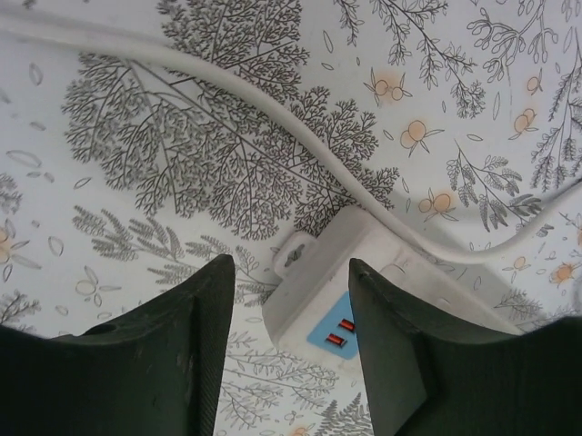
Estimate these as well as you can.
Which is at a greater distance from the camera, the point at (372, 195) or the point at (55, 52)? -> the point at (372, 195)
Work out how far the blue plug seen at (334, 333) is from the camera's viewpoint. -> about 177 millimetres
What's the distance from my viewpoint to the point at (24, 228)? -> about 147 millimetres
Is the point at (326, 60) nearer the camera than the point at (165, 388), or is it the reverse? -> the point at (165, 388)
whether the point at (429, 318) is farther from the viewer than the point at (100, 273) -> no
